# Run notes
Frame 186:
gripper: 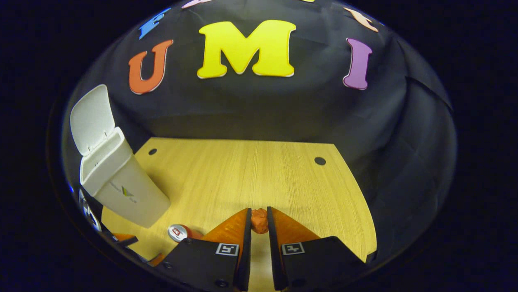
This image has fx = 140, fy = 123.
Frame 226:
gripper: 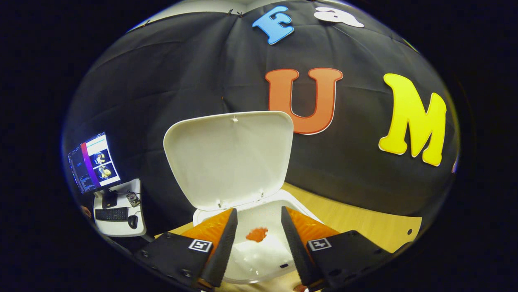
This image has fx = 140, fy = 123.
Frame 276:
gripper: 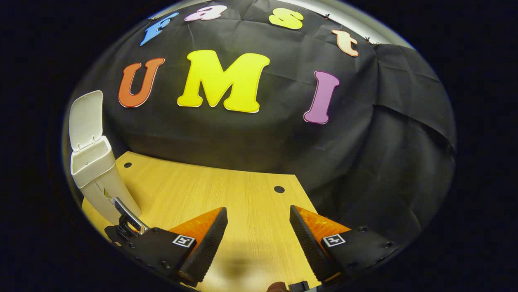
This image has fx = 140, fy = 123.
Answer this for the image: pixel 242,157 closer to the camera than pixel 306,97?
No.
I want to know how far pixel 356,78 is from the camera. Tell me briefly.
I'd say 0.502 m.
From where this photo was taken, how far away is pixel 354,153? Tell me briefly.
Looks like 0.664 m.
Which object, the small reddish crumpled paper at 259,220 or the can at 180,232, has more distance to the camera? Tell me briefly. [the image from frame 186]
That would be the can.
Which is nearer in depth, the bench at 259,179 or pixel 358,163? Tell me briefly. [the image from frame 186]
Should be the bench at 259,179.
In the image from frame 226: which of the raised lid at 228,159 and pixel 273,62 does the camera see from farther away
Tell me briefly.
Pixel 273,62 is further.
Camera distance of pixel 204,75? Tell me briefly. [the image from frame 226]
Roughly 0.521 m from the viewpoint.
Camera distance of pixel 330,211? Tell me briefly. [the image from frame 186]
The depth is 0.325 m.
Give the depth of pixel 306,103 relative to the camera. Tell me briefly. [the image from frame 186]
About 0.475 m from the camera.
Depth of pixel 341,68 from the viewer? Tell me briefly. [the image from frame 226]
Somewhere near 0.301 m.
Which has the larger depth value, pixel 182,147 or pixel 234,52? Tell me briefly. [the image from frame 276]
Pixel 182,147 is farther.
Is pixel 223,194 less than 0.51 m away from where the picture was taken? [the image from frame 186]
Yes.
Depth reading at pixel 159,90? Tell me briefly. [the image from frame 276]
Looks like 0.410 m.
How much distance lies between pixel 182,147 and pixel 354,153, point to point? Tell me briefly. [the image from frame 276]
Looks like 0.969 m.
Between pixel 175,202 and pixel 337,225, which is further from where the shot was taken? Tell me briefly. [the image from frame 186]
Pixel 175,202.
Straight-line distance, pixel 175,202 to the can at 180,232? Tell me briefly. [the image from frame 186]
roughly 0.184 m
